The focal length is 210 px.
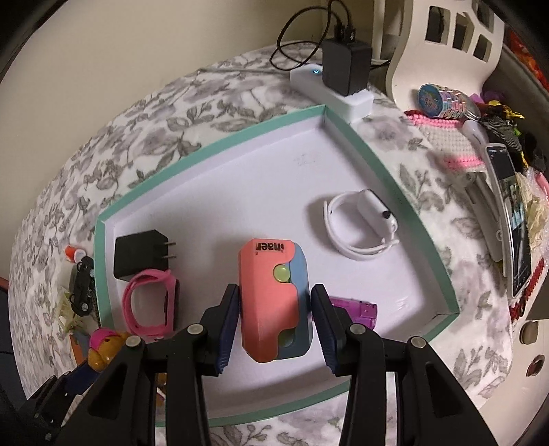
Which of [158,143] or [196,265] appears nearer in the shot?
[196,265]

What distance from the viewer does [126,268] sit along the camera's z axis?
0.154 metres

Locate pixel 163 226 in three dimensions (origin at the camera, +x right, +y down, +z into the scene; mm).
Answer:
(-112, -10, 195)

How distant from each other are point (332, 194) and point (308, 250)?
57mm

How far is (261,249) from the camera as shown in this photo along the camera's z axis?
11.6 centimetres

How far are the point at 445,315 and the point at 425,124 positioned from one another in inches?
9.87

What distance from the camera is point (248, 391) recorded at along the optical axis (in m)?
0.134

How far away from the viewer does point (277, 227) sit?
0.579ft

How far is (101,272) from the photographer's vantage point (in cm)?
16.7

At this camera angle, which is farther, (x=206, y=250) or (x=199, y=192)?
(x=199, y=192)

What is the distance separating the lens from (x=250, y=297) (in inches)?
4.20

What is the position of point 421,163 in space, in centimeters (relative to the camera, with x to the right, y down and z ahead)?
(16.2, -8.0, 18.0)

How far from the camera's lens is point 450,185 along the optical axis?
0.167 m

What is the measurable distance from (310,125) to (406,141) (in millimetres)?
116

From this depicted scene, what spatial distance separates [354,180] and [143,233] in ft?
0.656

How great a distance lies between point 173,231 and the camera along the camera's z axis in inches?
7.50

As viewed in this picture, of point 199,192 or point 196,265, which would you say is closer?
point 196,265

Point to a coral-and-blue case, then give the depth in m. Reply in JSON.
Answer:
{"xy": [275, 302], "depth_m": 0.106}

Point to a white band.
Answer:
[360,226]
